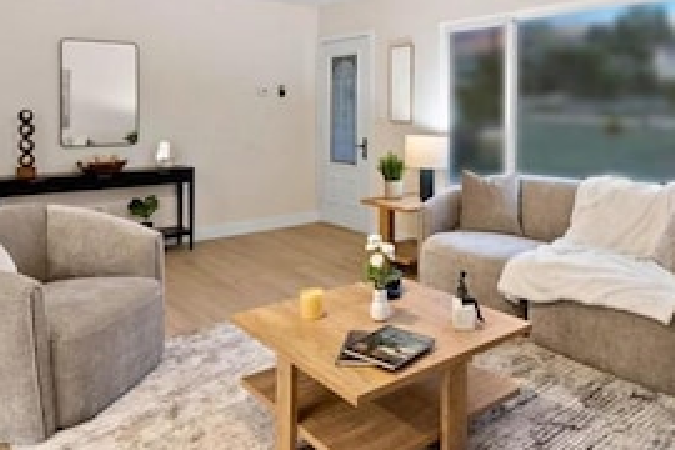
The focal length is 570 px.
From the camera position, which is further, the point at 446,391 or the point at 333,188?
the point at 333,188

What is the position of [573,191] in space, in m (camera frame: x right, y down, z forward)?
(1.60, -0.24, 3.62)

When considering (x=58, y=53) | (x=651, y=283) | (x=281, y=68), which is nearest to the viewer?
(x=651, y=283)

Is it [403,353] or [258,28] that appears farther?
[258,28]

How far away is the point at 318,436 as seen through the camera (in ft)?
7.30

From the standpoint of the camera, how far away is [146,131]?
5.60 meters

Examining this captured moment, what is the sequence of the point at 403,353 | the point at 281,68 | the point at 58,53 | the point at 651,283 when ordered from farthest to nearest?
the point at 281,68, the point at 58,53, the point at 651,283, the point at 403,353

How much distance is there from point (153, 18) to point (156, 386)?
3.70m

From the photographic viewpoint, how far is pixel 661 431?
2357 millimetres

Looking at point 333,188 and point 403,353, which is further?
point 333,188

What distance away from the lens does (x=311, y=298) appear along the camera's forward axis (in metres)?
2.49

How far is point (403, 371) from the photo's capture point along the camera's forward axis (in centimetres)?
202

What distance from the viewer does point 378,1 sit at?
534 cm

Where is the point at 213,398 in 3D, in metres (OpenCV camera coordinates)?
(-0.51, 0.74, 2.85)

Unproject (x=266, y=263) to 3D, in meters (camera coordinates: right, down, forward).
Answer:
(-0.53, 0.26, 5.03)

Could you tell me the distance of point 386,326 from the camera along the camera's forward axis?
2383 mm

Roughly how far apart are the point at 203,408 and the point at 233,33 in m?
4.14

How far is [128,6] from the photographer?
5244 mm

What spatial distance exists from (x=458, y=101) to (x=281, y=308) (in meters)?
2.88

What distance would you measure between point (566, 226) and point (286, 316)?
207 centimetres

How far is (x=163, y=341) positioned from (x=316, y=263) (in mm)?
1879

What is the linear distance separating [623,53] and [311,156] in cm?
377

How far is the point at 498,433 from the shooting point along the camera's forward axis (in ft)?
7.94
